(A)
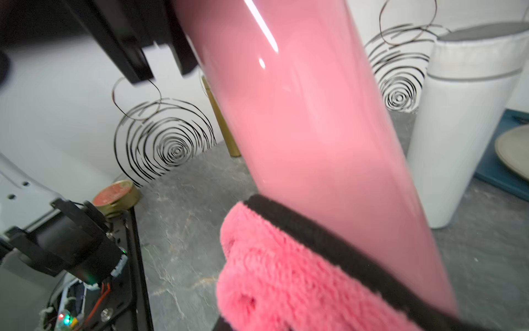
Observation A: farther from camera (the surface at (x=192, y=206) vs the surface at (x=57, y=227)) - The surface at (x=192, y=206)
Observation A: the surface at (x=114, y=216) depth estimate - 18.5 inches
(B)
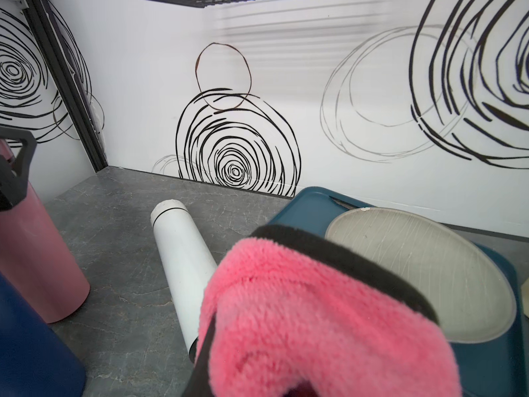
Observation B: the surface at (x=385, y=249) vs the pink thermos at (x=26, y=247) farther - The surface at (x=385, y=249)
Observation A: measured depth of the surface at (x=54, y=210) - 10.1 inches
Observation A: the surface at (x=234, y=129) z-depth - 3.4 inches
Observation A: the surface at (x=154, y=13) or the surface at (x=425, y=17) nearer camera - The surface at (x=154, y=13)
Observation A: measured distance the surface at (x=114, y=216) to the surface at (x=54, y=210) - 9.3 inches
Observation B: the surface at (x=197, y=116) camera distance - 19.3 inches
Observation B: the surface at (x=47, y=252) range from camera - 8.8 inches
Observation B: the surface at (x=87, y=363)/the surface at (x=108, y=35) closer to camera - The surface at (x=87, y=363)
